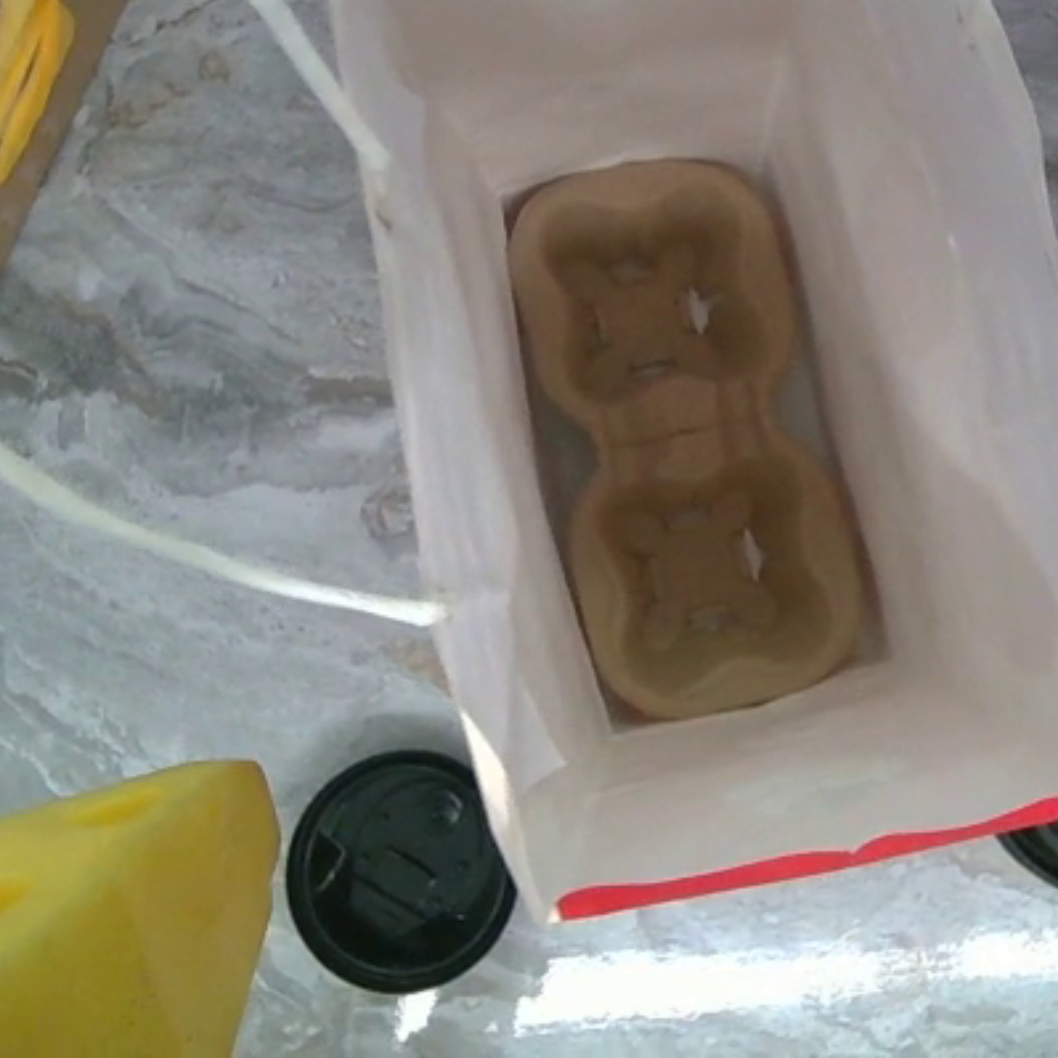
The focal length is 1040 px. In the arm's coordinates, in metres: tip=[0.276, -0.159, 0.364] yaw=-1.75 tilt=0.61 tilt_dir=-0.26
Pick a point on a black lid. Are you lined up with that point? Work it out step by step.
Black lid: at (399, 886)
Spot straight below the gripper: (659, 644)
Error right in the image ~ -0.104 m
Error up in the image ~ -0.097 m
Image right, in the arm's axes = (cos(yaw), sin(yaw)) = (cos(-1.75), sin(-1.75)) = (-0.178, -0.984)
Image up, in the arm's axes = (-sin(yaw), cos(yaw)) = (0.984, -0.178)
Move = error right * image right + error up * image up = -0.104 * (-0.178, -0.984) + (-0.097) * (0.984, -0.178) = (-0.077, 0.120) m
Target = tip + move = (0.276, -0.159) + (-0.077, 0.120) = (0.199, -0.039) m
Length of the move = sqrt((-0.077)**2 + 0.120**2) = 0.143 m
Lined up (within 0.02 m)? 0.143 >= 0.02, so no
